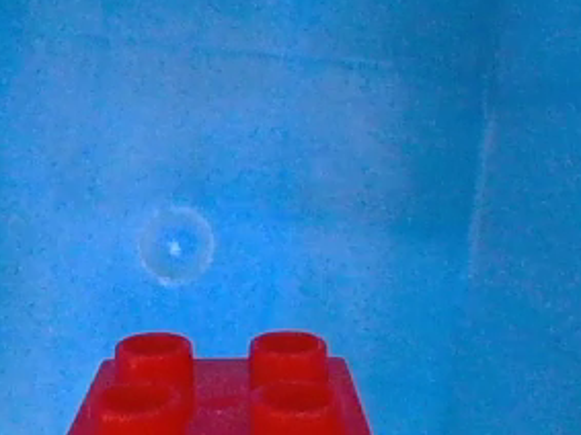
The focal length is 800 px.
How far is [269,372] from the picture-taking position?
8.4 cm

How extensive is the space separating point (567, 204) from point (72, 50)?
0.105 m

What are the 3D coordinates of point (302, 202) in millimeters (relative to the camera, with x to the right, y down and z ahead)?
(2, -3, 172)

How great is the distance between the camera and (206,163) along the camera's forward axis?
170 millimetres

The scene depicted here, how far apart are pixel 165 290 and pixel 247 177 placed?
30mm

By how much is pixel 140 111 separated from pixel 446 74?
6.5 centimetres

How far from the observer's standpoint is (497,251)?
0.172 meters

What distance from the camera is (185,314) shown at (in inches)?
6.77

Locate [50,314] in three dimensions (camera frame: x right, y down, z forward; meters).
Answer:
(-0.052, 0.021, 0.169)

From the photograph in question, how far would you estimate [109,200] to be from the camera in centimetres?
16.9

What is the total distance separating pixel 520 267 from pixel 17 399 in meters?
0.110

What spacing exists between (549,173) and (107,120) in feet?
0.298

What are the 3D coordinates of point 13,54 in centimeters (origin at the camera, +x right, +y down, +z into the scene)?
(-5.9, -3.5, 16.5)

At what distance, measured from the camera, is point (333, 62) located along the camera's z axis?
6.74 inches

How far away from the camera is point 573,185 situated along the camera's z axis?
0.157 metres

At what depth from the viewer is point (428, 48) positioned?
6.79 inches

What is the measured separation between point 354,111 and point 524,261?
46 mm

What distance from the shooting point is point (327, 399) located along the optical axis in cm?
7.4
